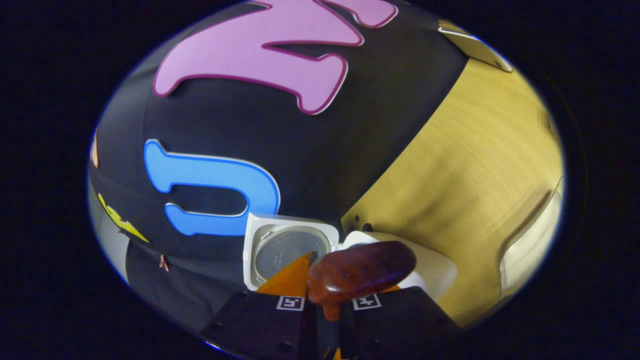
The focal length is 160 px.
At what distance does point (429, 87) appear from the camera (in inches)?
10.19

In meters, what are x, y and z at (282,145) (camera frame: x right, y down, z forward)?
(-0.062, -0.072, 0.248)

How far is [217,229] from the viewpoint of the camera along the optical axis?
1.043 ft

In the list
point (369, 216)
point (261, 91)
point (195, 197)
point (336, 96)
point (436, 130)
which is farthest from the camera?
point (369, 216)

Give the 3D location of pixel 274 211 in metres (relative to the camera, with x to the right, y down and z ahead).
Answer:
(-0.105, 0.068, 0.351)

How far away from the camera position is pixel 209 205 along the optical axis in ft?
0.896

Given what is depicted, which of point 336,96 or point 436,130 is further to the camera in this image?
point 436,130

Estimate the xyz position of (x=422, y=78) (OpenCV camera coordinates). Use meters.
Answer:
(0.234, -0.277, 0.233)

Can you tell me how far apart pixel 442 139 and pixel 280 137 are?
1.367ft

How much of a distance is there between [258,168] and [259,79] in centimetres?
16.3

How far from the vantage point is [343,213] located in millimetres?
572

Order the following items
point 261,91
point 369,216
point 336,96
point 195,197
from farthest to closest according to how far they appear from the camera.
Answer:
point 369,216, point 195,197, point 336,96, point 261,91

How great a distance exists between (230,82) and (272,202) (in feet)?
0.883

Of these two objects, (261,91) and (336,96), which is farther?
(336,96)

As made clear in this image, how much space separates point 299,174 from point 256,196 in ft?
0.326

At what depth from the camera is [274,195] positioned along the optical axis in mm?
317

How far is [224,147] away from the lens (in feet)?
0.673

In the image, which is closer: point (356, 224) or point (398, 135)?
point (398, 135)

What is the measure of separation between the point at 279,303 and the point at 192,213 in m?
0.328

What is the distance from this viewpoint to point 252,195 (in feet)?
0.963

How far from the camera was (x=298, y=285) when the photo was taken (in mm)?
83

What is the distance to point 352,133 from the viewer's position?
29.1cm

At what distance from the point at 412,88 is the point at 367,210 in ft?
1.577
